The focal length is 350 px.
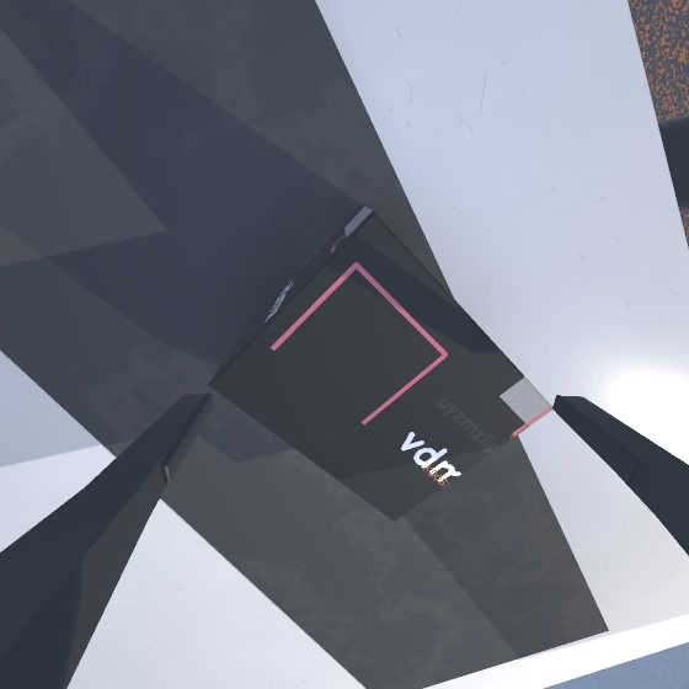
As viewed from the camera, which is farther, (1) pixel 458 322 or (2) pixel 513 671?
(2) pixel 513 671

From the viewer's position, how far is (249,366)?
119mm

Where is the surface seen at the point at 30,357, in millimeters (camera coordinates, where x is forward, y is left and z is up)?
(186, 167, -7)

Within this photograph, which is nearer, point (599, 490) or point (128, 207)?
point (128, 207)

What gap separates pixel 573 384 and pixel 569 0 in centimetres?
17.4

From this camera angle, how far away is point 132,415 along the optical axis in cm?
20.2

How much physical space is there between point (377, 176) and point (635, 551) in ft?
1.054

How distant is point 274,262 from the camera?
0.553 feet

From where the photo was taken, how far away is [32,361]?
187mm

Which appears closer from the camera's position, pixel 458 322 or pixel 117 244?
pixel 458 322

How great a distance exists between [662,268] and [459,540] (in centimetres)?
20.6

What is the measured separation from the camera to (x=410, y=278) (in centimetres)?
10.8

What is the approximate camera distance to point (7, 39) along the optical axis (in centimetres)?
13.3

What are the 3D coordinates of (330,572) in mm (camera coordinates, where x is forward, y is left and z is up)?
(260, 10, -169)

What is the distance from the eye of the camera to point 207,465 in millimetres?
217

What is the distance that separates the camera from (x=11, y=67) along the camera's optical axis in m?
0.137

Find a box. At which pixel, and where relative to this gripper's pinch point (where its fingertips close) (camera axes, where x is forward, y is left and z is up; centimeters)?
(377, 372), offset (1.0, 0.2, 0.8)

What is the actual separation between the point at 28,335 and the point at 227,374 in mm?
138
